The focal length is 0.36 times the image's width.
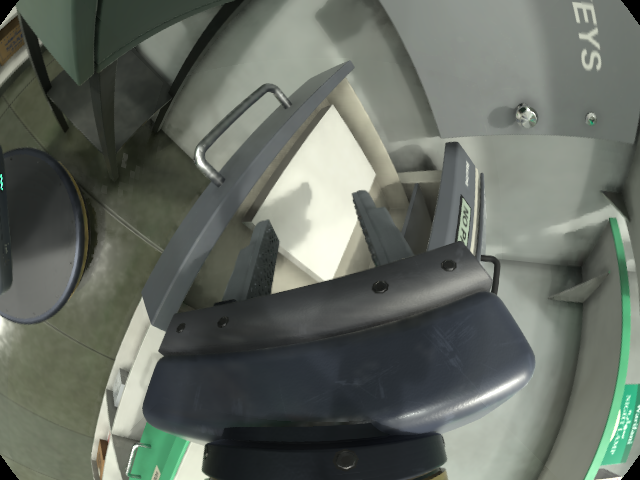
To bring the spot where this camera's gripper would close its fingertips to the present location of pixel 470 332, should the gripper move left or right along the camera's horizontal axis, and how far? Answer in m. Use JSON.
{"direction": "right", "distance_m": 0.037}

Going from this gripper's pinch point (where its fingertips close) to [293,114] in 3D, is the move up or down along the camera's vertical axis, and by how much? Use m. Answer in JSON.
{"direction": "up", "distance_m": 0.101}

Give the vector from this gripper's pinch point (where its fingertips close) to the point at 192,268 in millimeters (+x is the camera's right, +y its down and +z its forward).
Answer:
(-80, 34, -18)

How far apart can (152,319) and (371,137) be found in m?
0.369

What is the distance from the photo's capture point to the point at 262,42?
0.351m

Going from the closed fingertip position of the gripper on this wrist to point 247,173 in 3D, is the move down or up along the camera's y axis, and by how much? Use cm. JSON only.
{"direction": "up", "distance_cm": 3.5}

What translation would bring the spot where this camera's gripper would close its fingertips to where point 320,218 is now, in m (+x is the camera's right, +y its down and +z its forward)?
(0.005, -0.012, 0.135)

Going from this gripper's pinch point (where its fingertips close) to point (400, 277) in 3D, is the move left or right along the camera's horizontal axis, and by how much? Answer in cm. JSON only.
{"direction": "right", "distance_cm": 2.7}

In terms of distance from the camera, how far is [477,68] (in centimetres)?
18.8

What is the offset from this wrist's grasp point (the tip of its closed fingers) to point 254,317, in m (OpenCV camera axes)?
(-0.016, 0.038, -0.089)

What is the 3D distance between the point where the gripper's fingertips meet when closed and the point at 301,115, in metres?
0.112

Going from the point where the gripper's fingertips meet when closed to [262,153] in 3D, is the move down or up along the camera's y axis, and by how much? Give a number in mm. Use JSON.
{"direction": "up", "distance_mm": 54}

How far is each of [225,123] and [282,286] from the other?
0.638ft

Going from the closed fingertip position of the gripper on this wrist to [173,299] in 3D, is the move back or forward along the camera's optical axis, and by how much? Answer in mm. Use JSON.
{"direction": "back", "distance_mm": 28}

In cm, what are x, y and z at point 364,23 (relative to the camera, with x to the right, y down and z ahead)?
(7.3, -35.7, 26.0)

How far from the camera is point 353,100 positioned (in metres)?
0.296

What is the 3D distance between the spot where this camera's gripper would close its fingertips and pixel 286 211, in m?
0.100

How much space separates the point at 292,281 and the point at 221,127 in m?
0.198

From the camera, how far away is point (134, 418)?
43.8cm

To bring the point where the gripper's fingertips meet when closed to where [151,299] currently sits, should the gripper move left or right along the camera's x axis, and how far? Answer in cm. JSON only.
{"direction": "left", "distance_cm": 12.0}
